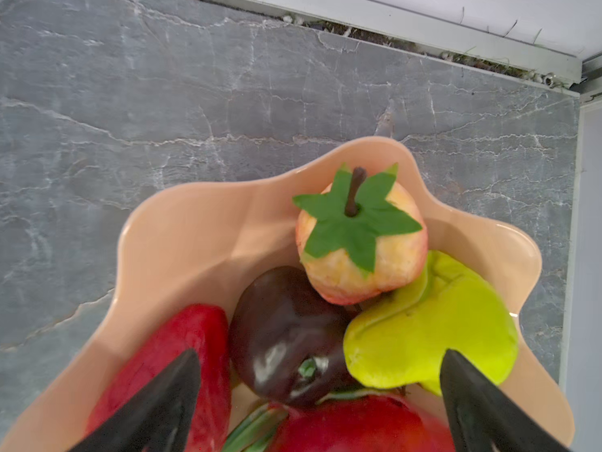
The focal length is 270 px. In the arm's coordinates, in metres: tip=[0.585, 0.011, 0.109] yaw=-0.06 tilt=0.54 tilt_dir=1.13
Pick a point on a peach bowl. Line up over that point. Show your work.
Peach bowl: pixel (186, 237)
Where the gripper would land: (303, 338)
Gap right in the image: about -0.049 m
Gap up in the image: about 0.041 m
Image right, in the arm's axes = (cos(yaw), sin(yaw)) = (cos(-0.06), sin(-0.06)) = (0.998, -0.060)
Image up, in the arm's axes = (-sin(yaw), cos(yaw)) = (0.060, 0.998)
Move = gap right * image right + gap up * image up = -0.049 * (0.998, -0.060) + 0.041 * (0.060, 0.998) = (-0.046, 0.044) m
New position = tip + move = (0.585, 0.011) + (-0.046, 0.044) = (0.539, 0.055) m
Distance to move = sqrt((-0.046)^2 + 0.044^2) = 0.064 m
Lined up already (within 0.02 m)? 0.064 >= 0.02, so no
